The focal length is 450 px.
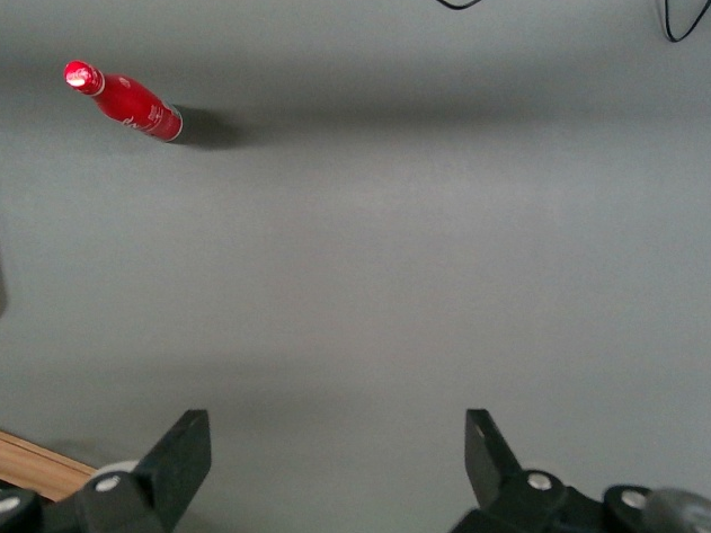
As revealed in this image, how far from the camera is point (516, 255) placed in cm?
60.6

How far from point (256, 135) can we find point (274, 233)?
12.7 cm

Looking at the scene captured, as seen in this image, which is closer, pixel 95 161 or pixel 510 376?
pixel 95 161

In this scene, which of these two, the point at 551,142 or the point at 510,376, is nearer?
the point at 551,142

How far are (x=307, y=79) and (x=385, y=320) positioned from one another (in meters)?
0.33

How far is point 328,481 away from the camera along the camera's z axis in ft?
2.14

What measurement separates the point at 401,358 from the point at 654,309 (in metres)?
0.36

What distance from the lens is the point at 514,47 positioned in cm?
56.2

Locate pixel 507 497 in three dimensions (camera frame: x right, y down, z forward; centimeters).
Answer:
(3.3, 5.1, 9.8)

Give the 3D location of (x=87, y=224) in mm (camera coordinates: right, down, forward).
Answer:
(-340, -53, 576)

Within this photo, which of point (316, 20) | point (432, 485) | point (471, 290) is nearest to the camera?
point (316, 20)

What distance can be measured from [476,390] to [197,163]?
1.601ft

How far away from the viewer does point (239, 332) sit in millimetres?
614

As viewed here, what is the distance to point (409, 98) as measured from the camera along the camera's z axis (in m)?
0.57

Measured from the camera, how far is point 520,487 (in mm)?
101

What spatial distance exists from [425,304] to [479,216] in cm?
13.9

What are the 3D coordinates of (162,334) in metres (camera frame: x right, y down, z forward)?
(-0.261, 0.092, 0.613)

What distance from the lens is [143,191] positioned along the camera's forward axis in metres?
0.58

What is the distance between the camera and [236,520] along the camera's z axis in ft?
2.17

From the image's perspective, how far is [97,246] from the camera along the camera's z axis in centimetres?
59.0

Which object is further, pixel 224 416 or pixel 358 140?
pixel 224 416

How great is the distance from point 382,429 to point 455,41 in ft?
1.74

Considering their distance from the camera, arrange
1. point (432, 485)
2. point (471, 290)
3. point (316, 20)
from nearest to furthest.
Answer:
point (316, 20) → point (471, 290) → point (432, 485)
